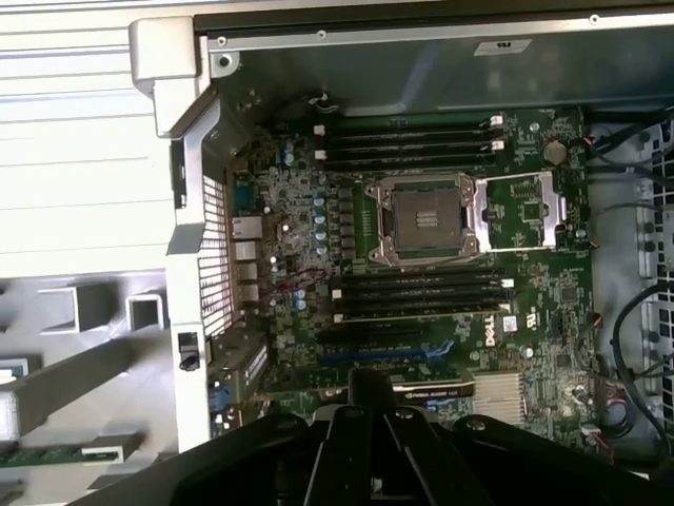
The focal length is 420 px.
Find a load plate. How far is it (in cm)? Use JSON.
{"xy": [522, 206], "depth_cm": 35.9}
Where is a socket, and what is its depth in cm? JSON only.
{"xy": [425, 217], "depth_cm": 35.5}
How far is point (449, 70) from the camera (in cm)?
27.4
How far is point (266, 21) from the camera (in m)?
0.205
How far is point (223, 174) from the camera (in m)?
0.308
